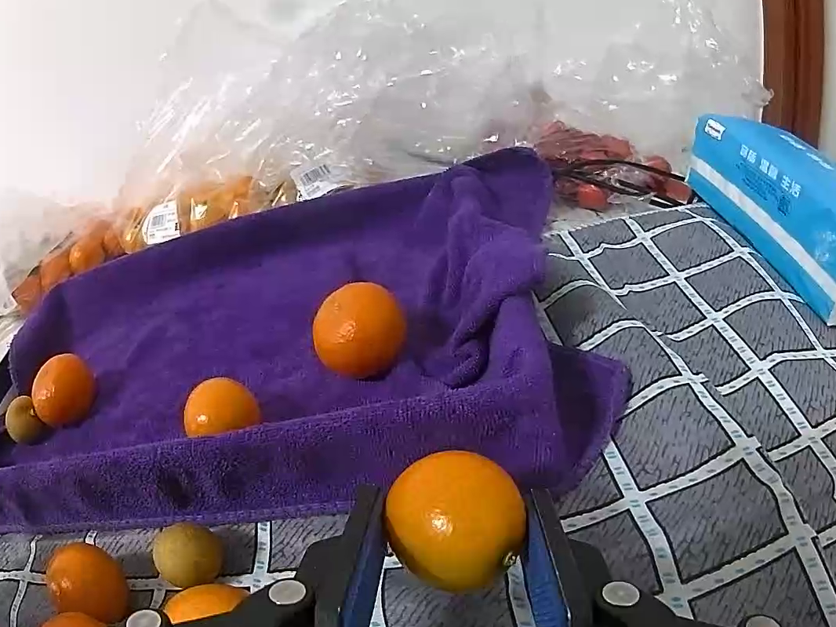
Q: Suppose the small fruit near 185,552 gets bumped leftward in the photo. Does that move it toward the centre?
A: no
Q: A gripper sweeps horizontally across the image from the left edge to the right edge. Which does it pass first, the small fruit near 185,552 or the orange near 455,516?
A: the small fruit
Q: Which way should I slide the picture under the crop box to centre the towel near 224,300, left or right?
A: right
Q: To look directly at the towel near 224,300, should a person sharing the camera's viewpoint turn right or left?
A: left
